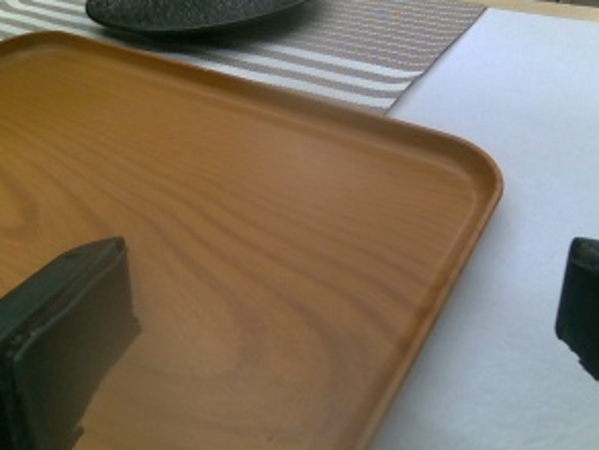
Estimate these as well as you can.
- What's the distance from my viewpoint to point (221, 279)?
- ~17.2 centimeters
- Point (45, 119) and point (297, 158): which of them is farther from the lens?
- point (45, 119)
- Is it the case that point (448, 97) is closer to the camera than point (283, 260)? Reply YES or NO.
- NO
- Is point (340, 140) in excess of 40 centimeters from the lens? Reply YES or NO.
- NO
